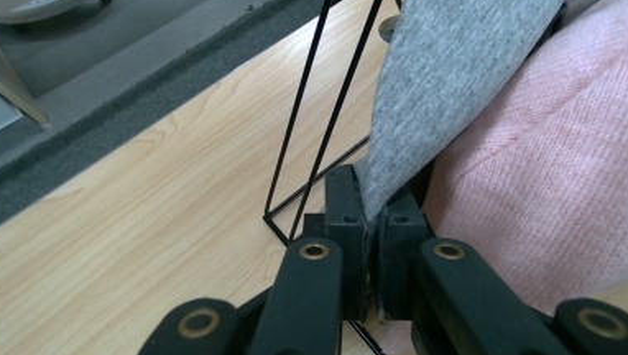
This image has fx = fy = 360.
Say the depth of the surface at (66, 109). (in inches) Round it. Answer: Roughly 47 inches from the viewpoint.
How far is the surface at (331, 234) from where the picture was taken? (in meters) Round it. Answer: It's 0.08 meters away.
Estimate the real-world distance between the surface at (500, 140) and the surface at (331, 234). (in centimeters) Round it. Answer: Straight line: 6 centimeters.
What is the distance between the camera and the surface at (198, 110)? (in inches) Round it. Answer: Roughly 13 inches.
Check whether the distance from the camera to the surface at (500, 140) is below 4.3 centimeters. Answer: no
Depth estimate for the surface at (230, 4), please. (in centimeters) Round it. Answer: About 137 centimeters from the camera.
